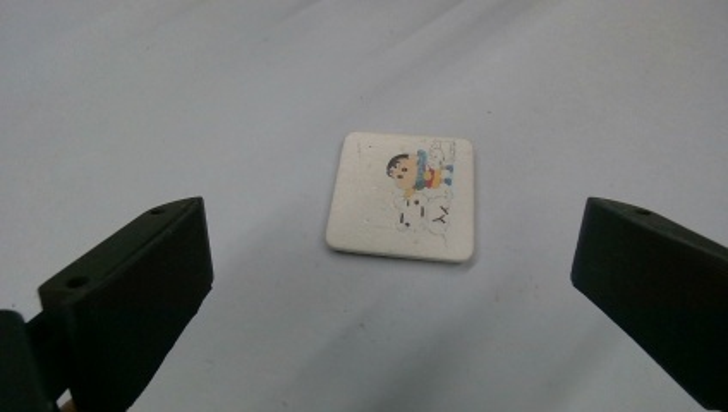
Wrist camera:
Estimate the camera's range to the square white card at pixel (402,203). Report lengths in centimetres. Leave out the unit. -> 16
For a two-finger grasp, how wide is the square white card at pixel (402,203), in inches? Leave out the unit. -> 2
